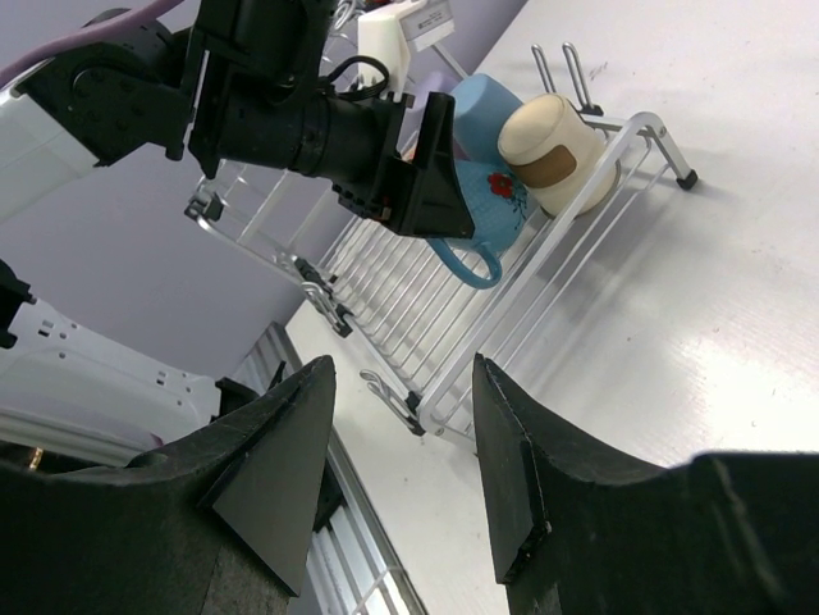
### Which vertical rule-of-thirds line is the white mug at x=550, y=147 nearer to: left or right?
right

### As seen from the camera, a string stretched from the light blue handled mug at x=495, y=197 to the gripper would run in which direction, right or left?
left

